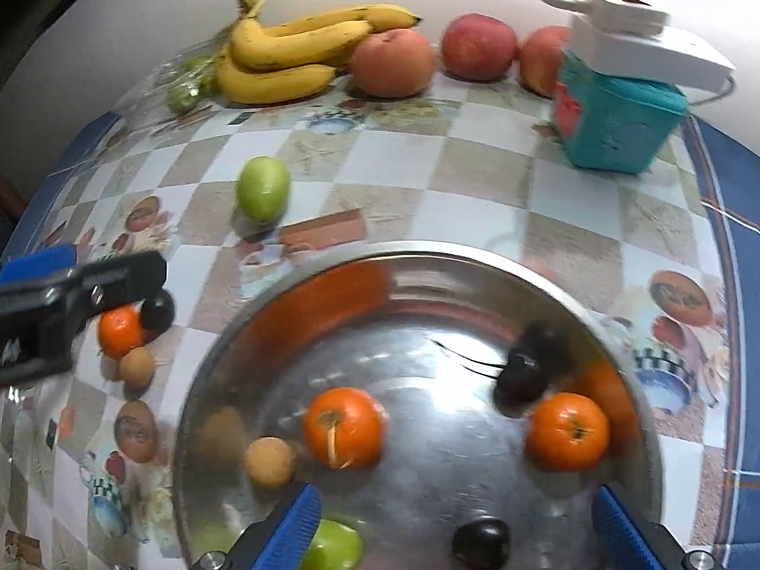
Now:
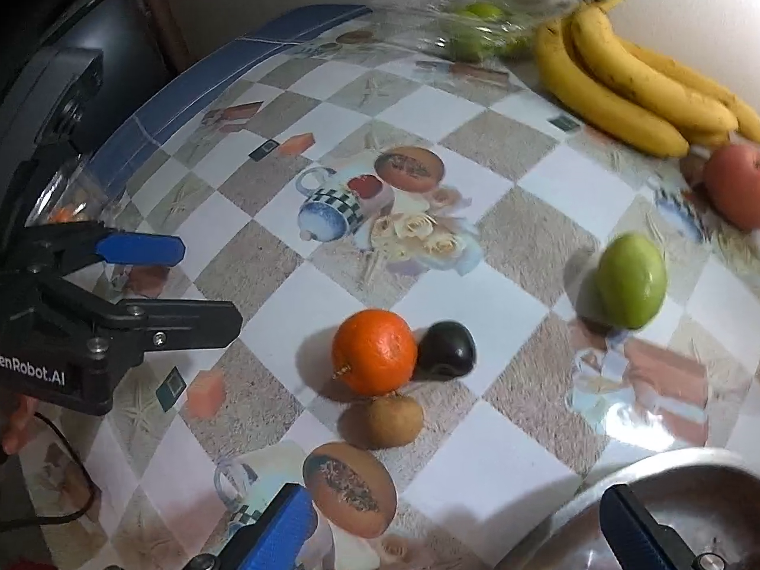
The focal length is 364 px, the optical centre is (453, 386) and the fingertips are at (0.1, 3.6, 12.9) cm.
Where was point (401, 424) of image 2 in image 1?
[139, 367]
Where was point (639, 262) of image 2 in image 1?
[250, 177]
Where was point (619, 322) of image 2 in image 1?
[262, 224]
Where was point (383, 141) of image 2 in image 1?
[128, 207]
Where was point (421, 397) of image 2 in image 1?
[153, 347]
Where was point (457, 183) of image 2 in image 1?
[167, 206]
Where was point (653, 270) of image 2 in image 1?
[266, 174]
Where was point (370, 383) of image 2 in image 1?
[115, 350]
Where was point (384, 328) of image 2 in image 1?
[112, 312]
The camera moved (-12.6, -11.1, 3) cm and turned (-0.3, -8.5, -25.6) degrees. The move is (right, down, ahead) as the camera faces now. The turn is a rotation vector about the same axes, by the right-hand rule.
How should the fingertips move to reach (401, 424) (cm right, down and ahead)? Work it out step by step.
In image 1: (139, 367)
Lens distortion: too large to triangulate
Estimated depth ≈ 15.6 cm
Right of the camera = (x - centre x) * depth / focal length = (401 - 453) * 15.6 / 364 = -2.2 cm
Down from the camera = (y - centre y) * depth / focal length = (424 - 386) * 15.6 / 364 = 1.6 cm
Offset = (right, down, depth) - fingertips = (-2.2, 1.6, 15.6) - (0.1, 3.6, 12.9) = (-2.3, -2.0, 2.7) cm
Would closing now pinch that exact spot? no
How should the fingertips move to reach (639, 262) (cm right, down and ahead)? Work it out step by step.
In image 1: (250, 177)
Lens distortion: too large to triangulate
Estimated depth ≈ 15.8 cm
Right of the camera ≈ 9.3 cm
Down from the camera ≈ -6.2 cm
Offset = (right, down, depth) - fingertips = (9.3, -6.2, 15.8) - (0.1, 3.6, 12.9) = (9.2, -9.8, 2.9) cm
Would closing now pinch that exact spot? no
